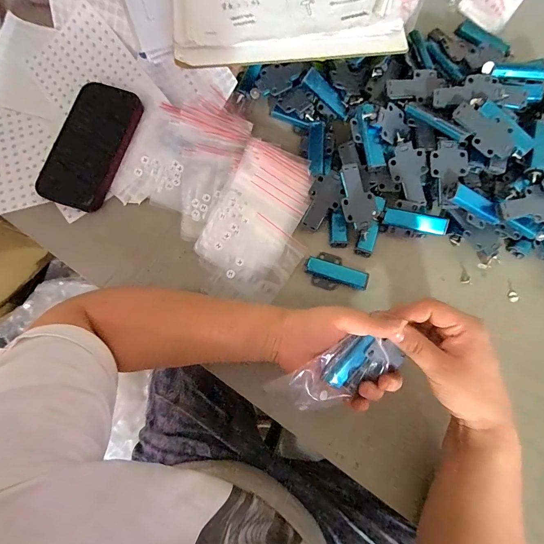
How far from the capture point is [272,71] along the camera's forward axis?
41.6 centimetres

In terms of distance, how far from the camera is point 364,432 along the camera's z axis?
1.177 feet

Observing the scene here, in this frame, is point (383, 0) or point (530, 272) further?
point (530, 272)

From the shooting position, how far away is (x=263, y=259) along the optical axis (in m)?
0.385

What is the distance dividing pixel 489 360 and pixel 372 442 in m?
0.167

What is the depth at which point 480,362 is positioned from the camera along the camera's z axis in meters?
0.261

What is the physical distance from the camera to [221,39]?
305mm

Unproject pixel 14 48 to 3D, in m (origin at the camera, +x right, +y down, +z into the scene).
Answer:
(-0.342, -0.296, 0.419)

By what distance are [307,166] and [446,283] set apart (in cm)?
22.3

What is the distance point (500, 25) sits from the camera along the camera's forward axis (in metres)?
0.461

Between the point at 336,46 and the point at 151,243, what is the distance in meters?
0.288

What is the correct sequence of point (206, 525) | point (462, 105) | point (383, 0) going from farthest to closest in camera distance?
1. point (462, 105)
2. point (383, 0)
3. point (206, 525)

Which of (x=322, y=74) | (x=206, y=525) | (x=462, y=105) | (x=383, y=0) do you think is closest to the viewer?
(x=206, y=525)

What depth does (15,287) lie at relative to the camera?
2.249 ft

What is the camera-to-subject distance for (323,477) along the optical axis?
1.646ft

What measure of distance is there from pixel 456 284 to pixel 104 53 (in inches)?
21.54

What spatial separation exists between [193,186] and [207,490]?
1.075ft

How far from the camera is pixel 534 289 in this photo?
1.289 ft

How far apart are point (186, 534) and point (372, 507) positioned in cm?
36.6

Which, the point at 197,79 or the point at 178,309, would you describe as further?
the point at 197,79

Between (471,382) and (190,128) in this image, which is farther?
(190,128)

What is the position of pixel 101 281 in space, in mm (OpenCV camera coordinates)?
(-202, 12, 373)

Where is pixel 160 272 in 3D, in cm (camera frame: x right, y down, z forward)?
(-13.3, 0.1, 37.6)
